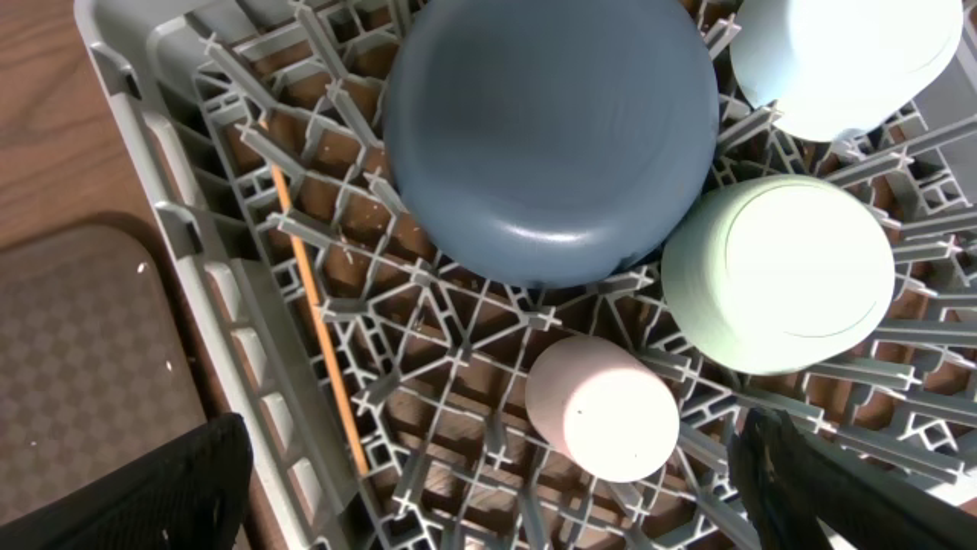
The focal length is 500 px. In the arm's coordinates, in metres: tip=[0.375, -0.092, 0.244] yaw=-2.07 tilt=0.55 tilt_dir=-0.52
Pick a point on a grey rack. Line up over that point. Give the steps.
Grey rack: at (483, 460)
Where the gripper would land: (481, 366)
Gap right in the image ≈ 0.001 m
Gap up in the image ≈ -0.063 m
Image right, in the arm's axes = (cos(yaw), sin(yaw)) = (cos(-2.07), sin(-2.07)) = (-0.479, -0.878)
Image up, in the arm's axes = (-sin(yaw), cos(yaw)) = (0.878, -0.479)
Move = gap right × image right + gap up × image up = 0.001 × (-0.479, -0.878) + (-0.063) × (0.878, -0.479) = (-0.056, 0.029) m
Goal = tip + move = (0.375, -0.092) + (-0.056, 0.029) = (0.319, -0.063) m
Length of the move = √((-0.056)² + 0.029²) = 0.063 m
Lined up to begin with (within 0.02 m)? 0.063 ≥ 0.02, so no
